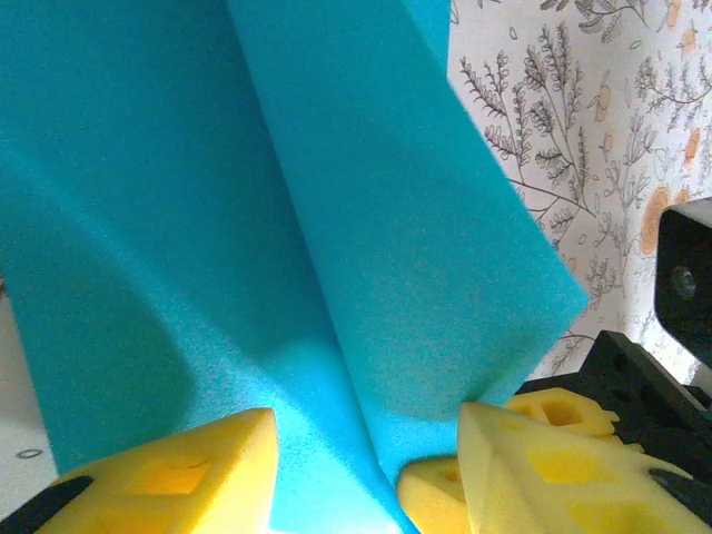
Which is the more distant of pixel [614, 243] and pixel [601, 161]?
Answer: I think pixel [614, 243].
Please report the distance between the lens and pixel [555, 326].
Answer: That's 0.084 metres.
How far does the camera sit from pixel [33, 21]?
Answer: The depth is 0.060 metres.
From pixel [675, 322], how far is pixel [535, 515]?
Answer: 0.107 metres
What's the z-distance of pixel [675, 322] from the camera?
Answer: That's 0.130 metres.
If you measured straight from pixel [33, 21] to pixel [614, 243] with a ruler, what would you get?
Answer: Best guess: 0.230 metres.
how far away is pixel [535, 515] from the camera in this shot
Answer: I'd say 0.054 metres.
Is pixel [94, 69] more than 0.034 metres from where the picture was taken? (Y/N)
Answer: Y
